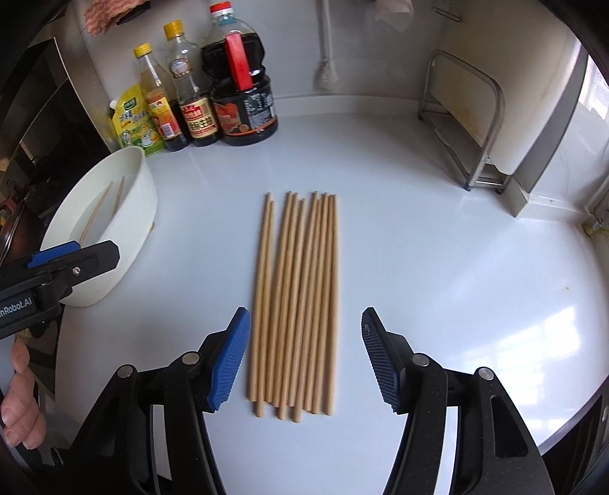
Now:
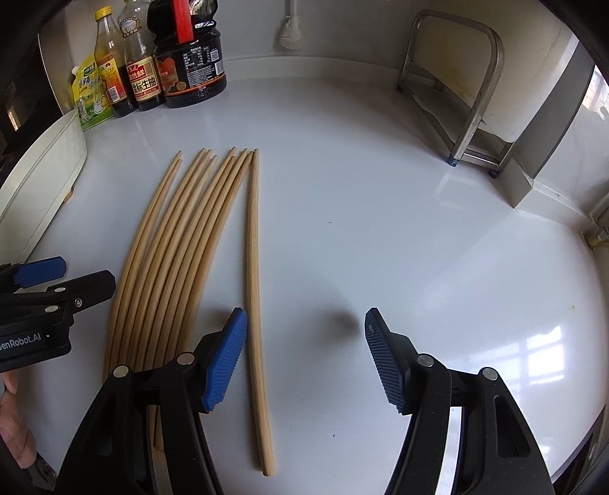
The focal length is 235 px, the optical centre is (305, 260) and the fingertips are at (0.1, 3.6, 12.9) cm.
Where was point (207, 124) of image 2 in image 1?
[265, 162]
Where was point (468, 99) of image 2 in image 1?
[478, 139]
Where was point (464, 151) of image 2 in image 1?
[476, 179]
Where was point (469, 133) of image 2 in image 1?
[480, 167]
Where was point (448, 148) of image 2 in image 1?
[465, 177]
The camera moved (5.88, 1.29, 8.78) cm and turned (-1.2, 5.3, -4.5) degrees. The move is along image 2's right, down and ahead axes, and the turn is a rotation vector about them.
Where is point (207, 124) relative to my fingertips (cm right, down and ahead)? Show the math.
Match in image 1: (265, 162)
Lens distortion: too large to triangulate
Depth by eye ≈ 22.3 cm
Right of the camera ≈ -11.5 cm
Down from the camera ≈ -15.8 cm
Offset = (right, down, depth) - fingertips = (-11.5, -15.8, 22.3) - (0.1, 3.6, 12.9) = (-11.6, -19.4, 9.4) cm
Between the fingers? no
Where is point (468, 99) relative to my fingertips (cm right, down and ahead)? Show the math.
Match in image 1: (478, 139)
Lens distortion: too large to triangulate
Depth by eye ≈ 15.4 cm
Right of the camera ≈ 16.7 cm
Down from the camera ≈ -16.4 cm
Offset = (right, down, depth) - fingertips = (16.7, -16.4, 15.4) - (0.1, 3.6, 12.9) = (16.6, -20.0, 2.5) cm
Between the fingers? no
